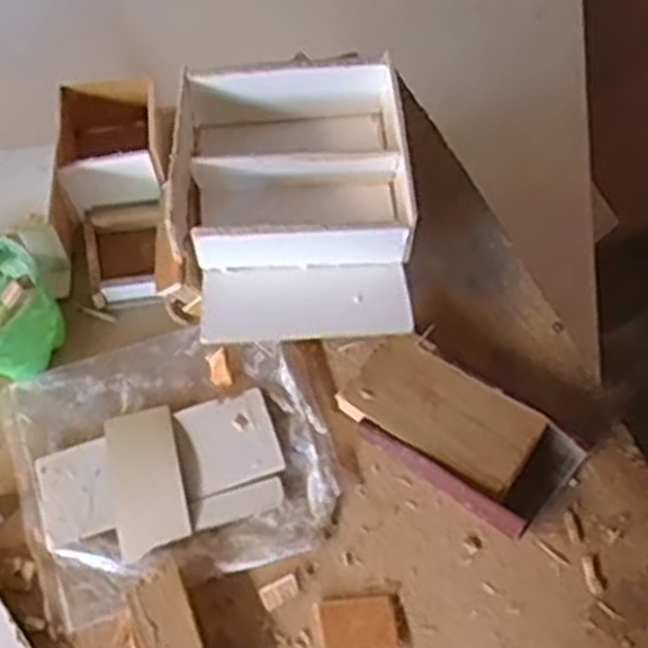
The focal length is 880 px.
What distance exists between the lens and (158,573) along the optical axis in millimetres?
454

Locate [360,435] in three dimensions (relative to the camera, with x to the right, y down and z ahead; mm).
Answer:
(21, 63, 506)

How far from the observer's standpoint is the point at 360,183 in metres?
0.55

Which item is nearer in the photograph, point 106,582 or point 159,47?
point 106,582

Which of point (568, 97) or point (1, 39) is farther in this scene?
point (568, 97)

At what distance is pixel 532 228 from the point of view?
4.643 feet

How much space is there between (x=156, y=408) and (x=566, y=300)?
1116 mm

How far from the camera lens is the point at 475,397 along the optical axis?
504 millimetres

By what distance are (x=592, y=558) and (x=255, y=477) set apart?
0.602 feet

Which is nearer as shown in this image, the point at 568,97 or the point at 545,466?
the point at 545,466

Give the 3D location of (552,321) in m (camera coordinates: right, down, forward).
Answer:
(0.141, -0.002, 0.554)

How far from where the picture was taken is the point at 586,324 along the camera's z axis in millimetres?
1497

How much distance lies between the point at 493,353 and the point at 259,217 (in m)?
0.17

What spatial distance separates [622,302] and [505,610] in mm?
1374

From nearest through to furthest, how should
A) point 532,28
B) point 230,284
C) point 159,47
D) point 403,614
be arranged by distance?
point 403,614 → point 230,284 → point 159,47 → point 532,28

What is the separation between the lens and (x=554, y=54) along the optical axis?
1.25 metres

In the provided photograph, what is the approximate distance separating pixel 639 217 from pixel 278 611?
1482 millimetres

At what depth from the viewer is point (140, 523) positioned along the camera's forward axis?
471 mm

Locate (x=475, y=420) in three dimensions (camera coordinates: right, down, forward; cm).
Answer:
(8.4, 5.3, 49.8)

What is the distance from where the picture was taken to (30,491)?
0.48m

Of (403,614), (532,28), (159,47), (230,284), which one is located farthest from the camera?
(532,28)

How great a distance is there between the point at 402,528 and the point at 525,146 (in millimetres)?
961

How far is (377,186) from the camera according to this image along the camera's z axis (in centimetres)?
55.1
